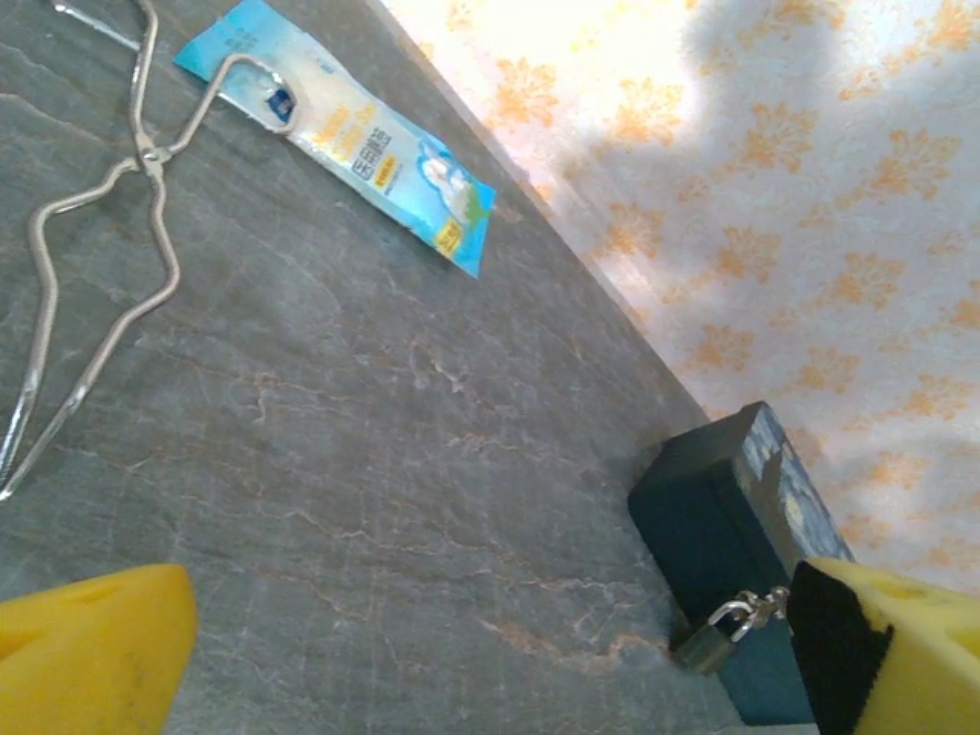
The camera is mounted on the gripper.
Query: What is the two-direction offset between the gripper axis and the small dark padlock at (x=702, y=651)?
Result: Move the gripper 4.9 inches right and 8.9 inches down.
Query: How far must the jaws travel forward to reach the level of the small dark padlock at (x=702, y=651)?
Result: Roughly 6.8 inches ahead of the tips.
